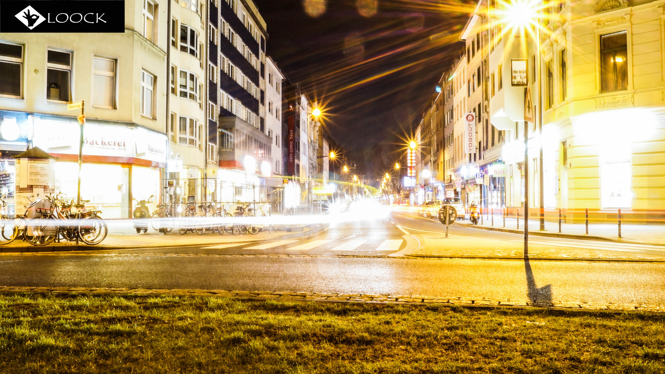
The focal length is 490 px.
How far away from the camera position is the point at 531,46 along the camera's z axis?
32281 mm

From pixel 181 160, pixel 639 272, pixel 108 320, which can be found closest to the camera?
pixel 108 320

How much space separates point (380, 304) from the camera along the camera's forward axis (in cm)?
604

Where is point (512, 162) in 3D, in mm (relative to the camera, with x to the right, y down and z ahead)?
(13005, -1733, 35500)

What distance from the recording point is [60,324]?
488 cm

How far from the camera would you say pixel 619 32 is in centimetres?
2342

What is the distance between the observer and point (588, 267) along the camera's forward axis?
980 centimetres

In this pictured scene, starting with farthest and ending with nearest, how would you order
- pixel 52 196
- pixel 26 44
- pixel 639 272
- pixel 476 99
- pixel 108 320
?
pixel 476 99 → pixel 26 44 → pixel 52 196 → pixel 639 272 → pixel 108 320

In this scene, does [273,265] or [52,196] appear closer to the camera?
[273,265]

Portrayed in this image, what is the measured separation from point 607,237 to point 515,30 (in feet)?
62.7

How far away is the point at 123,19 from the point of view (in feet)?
72.9

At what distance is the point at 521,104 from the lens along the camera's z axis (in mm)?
31500

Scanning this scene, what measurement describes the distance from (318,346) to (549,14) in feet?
94.2

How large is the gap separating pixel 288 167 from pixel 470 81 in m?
26.7

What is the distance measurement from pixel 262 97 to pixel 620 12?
35629 mm

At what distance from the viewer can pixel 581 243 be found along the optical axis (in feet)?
49.9

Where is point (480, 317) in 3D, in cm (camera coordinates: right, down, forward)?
(158, 139, 525)

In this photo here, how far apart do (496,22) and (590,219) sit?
16.8 m

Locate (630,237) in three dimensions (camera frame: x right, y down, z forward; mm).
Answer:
(10175, 1707, 16812)

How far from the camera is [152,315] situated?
17.3 ft

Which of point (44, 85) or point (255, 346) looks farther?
point (44, 85)

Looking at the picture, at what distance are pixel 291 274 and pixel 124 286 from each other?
2800 mm

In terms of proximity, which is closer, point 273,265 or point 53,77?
point 273,265
